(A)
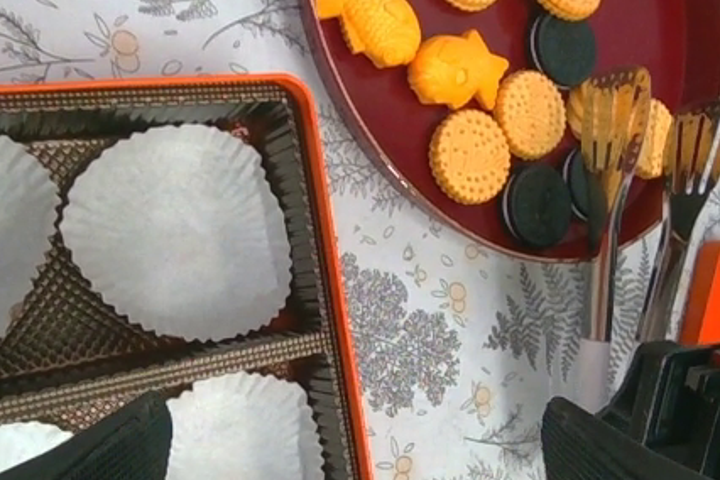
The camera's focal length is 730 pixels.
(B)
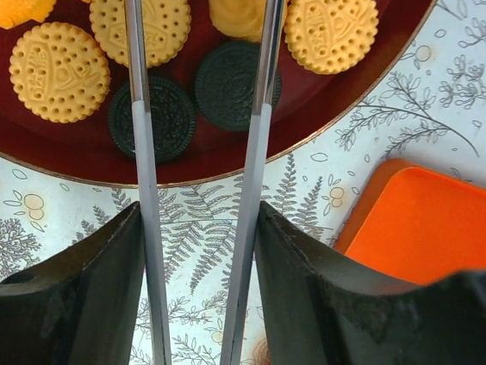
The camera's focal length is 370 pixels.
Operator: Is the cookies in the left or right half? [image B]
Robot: left
